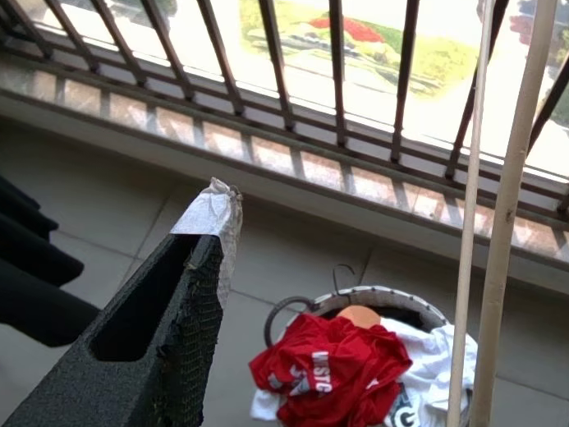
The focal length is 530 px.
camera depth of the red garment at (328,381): 0.90 m.
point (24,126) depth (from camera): 1.72 m.
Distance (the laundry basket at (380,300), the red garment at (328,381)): 0.22 m.
